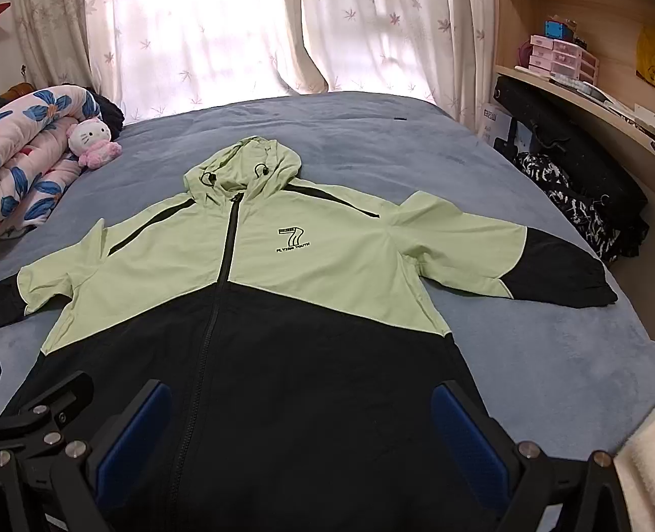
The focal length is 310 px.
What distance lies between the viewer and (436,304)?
0.375 meters

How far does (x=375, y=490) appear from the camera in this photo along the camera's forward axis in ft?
0.648

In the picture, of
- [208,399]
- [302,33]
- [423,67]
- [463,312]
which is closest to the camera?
[208,399]

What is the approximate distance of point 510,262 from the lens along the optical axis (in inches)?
16.65

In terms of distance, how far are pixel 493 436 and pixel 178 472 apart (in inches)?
10.09

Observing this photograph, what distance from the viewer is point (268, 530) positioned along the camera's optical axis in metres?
0.170

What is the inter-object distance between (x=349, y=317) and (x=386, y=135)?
64.9cm

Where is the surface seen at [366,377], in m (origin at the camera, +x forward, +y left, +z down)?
(0.287, -0.039, 0.107)

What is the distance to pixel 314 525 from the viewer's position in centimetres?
17.5

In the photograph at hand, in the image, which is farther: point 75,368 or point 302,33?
point 302,33

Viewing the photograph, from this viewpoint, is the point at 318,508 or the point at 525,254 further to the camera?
the point at 525,254

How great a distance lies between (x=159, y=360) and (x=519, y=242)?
0.564 m

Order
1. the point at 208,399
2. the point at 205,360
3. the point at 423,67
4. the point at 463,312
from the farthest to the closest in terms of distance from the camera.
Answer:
1. the point at 423,67
2. the point at 463,312
3. the point at 205,360
4. the point at 208,399

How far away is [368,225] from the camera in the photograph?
0.470 metres

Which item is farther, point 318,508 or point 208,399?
point 208,399

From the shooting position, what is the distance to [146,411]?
81 millimetres

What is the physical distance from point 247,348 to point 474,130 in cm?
146.0

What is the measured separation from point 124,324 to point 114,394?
0.364 ft

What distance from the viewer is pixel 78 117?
0.758 meters

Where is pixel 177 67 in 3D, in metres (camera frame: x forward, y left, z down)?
(1.068, 0.640, -0.911)

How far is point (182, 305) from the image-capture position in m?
0.368

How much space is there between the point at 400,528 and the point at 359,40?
1516 mm

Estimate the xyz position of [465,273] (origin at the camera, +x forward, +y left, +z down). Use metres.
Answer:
(0.392, -0.187, 0.007)
